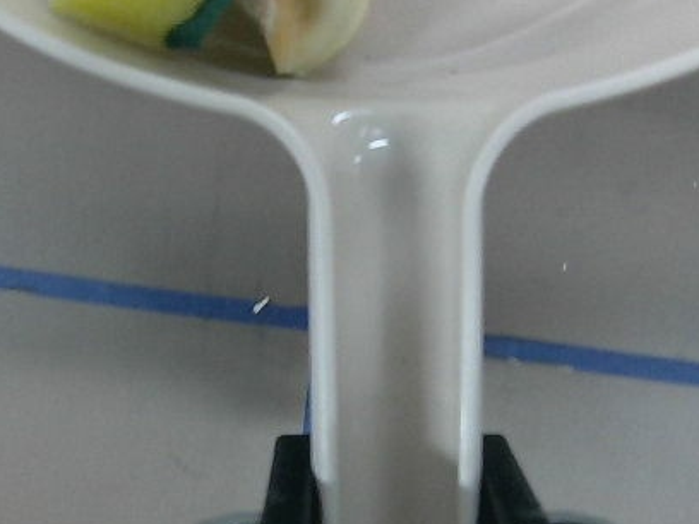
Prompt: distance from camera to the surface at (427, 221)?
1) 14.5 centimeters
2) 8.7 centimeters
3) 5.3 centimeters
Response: 1)

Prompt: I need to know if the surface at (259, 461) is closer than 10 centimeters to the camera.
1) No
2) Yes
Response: 1)

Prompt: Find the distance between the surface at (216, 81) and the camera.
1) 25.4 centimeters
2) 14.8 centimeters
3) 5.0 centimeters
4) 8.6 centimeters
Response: 2)

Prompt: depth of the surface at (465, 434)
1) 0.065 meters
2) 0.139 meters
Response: 2)

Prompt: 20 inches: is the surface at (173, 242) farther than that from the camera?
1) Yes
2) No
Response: 2)

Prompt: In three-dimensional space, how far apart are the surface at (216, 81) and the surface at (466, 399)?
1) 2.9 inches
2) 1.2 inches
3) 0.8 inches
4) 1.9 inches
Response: 1)

